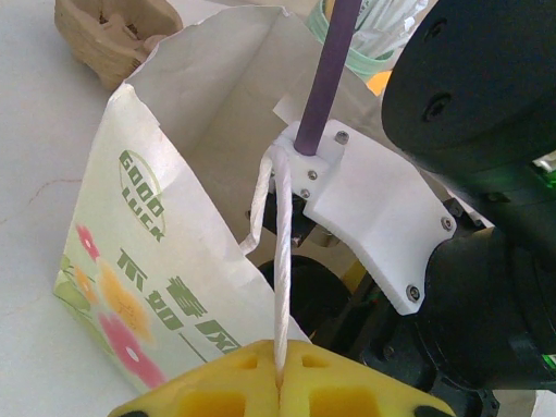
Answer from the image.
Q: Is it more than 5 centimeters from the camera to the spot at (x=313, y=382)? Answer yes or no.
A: Yes
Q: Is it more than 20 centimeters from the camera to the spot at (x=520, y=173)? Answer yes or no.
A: No
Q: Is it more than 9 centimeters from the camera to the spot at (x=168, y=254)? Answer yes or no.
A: Yes
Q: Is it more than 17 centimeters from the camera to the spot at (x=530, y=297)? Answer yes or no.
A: No
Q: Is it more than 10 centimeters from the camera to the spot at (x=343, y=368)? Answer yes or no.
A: No
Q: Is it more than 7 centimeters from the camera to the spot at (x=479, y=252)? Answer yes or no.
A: Yes
